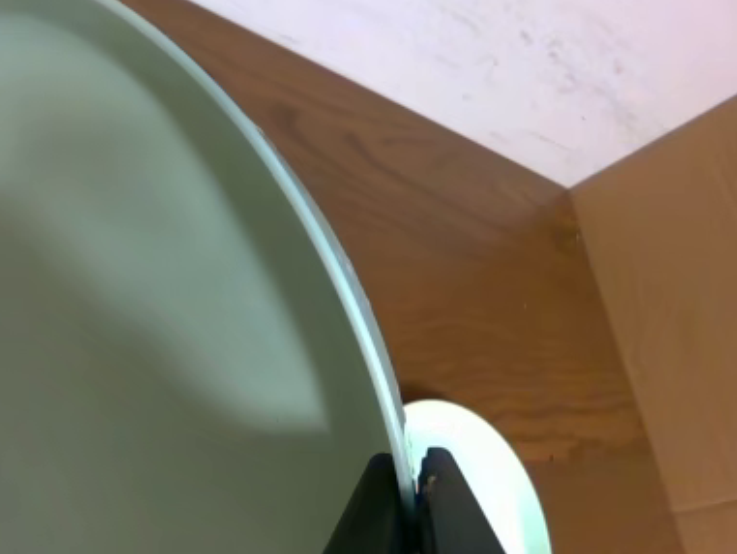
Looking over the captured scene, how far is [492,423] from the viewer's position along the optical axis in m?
0.521

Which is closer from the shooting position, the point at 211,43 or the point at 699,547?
the point at 211,43

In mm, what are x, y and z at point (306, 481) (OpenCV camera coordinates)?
(-10, 35, 107)

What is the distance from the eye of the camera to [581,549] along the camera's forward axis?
0.529 m

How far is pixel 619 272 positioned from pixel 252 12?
1.710ft

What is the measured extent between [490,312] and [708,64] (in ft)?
1.187

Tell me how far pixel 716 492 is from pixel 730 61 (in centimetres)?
45.6

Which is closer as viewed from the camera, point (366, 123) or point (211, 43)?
point (211, 43)

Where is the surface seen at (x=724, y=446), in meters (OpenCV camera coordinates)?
(0.373, 0.177, 0.640)

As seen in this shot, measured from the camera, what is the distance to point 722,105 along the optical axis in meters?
0.708

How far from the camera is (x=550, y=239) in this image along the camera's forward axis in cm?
74.3

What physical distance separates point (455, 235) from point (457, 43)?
17.8cm

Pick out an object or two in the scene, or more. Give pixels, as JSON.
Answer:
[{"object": "mint plate", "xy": [72, 314]}]

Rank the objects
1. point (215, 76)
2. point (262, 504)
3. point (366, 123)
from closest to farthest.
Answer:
1. point (262, 504)
2. point (215, 76)
3. point (366, 123)

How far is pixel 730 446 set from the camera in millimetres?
635

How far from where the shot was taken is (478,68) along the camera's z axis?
1.996 feet

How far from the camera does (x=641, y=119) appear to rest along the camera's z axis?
721mm

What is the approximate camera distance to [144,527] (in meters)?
0.119
